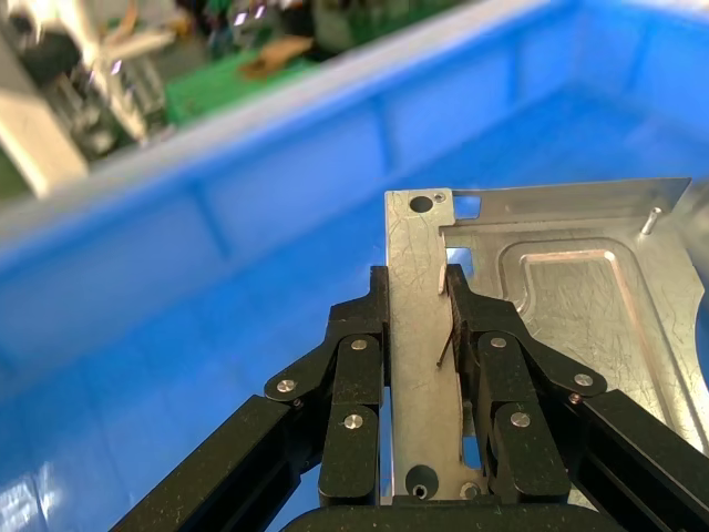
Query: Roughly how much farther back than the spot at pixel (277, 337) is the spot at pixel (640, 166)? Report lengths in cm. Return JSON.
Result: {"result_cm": 4.3}
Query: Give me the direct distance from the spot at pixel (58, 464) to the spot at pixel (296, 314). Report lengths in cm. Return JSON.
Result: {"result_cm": 13.0}
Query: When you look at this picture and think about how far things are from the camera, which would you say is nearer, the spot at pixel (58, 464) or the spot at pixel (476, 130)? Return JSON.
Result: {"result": "spot at pixel (58, 464)"}
